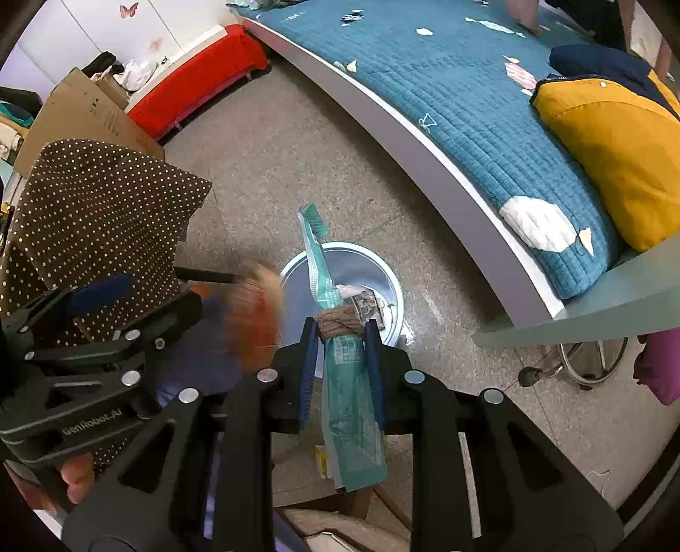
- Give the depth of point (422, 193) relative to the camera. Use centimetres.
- ~76.4 centimeters.
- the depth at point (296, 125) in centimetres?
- ~96.7 centimeters.
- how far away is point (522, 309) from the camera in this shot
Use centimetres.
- ~31.7 centimeters.
